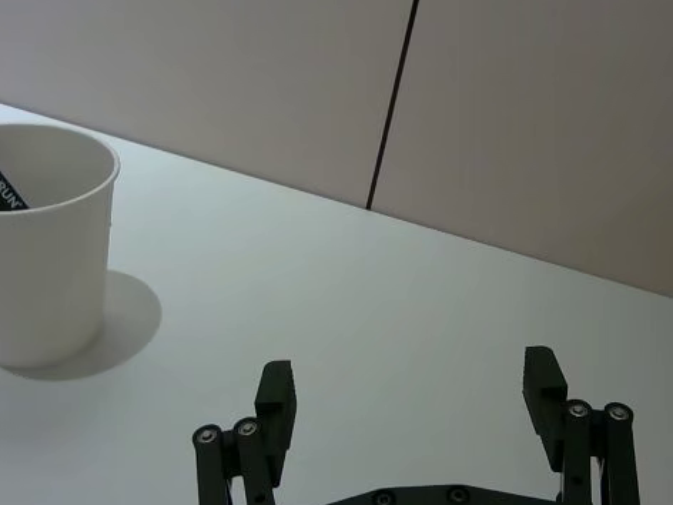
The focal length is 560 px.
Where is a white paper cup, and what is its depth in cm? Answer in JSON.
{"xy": [30, 253], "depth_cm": 25.4}
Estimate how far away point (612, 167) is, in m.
0.446
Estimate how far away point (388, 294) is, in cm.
43.1
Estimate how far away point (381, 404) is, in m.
0.347
